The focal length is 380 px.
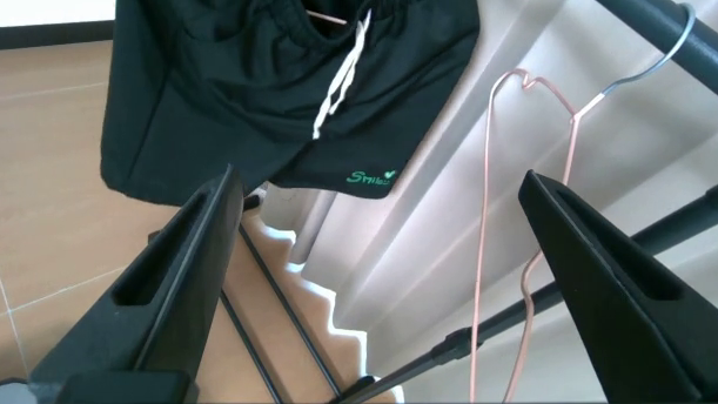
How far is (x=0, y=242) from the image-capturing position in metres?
1.091

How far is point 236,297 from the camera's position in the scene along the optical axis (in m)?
1.276

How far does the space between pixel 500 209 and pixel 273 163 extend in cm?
42.7

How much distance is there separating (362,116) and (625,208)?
0.378 m

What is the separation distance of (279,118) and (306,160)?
0.136 meters

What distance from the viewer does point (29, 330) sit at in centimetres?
100.5

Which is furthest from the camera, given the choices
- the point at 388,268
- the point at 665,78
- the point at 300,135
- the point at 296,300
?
the point at 296,300

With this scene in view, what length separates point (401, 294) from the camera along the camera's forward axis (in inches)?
42.39

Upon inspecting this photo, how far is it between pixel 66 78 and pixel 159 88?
4.462ft

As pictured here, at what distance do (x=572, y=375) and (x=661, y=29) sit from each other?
59.4 cm

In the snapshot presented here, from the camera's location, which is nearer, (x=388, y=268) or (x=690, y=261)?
(x=690, y=261)

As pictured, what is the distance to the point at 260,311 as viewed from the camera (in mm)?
1277

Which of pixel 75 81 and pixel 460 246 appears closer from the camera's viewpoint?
pixel 460 246

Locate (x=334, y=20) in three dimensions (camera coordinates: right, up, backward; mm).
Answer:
(-33, 240, -500)

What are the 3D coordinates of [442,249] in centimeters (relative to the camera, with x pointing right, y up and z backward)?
(19.1, -11.0, -87.5)

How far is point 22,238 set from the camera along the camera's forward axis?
112.2cm

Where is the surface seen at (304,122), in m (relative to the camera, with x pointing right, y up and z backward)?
(-0.085, 0.124, -0.595)

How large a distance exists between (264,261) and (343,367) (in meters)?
0.461

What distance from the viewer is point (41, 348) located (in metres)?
0.991

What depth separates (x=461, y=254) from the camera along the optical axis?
0.827m

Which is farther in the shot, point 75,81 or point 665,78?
point 75,81

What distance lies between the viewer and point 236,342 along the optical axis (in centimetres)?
119.8

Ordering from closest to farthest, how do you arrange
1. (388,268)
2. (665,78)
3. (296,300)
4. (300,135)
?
(665,78) → (300,135) → (388,268) → (296,300)
